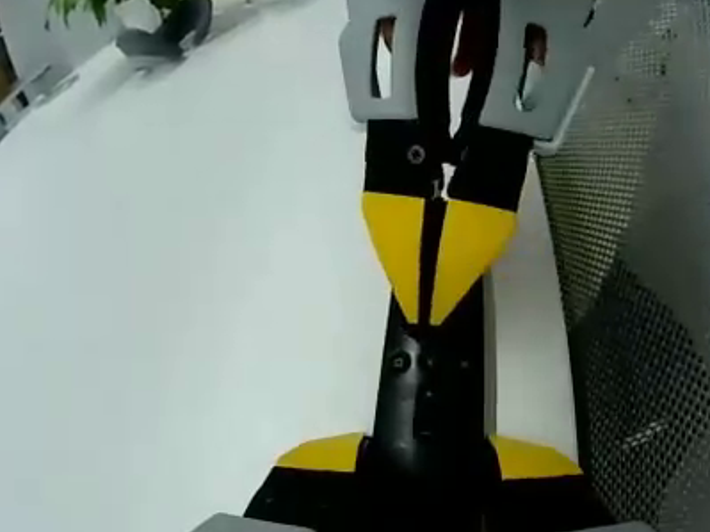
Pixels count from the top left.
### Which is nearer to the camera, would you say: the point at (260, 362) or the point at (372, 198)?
Of the point at (260, 362) and the point at (372, 198), the shallower in depth is the point at (372, 198).

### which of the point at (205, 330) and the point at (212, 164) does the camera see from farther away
Of the point at (205, 330) and the point at (212, 164), the camera is farther from the point at (212, 164).

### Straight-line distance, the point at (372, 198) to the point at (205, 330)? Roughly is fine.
A string stretched from the point at (372, 198) to the point at (205, 330) would measure 11 cm.

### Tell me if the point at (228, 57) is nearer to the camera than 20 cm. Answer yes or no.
No

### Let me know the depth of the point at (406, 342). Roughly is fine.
In camera coordinates, the point at (406, 342) has a depth of 14 cm.

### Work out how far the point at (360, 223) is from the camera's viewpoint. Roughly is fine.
The distance between the lens and the point at (360, 223) is 20 cm.

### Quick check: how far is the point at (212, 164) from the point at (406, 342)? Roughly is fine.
The point at (212, 164) and the point at (406, 342) sit about 20 cm from each other.

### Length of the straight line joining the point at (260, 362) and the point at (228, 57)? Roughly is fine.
The distance from the point at (260, 362) to the point at (228, 57) is 42 cm.

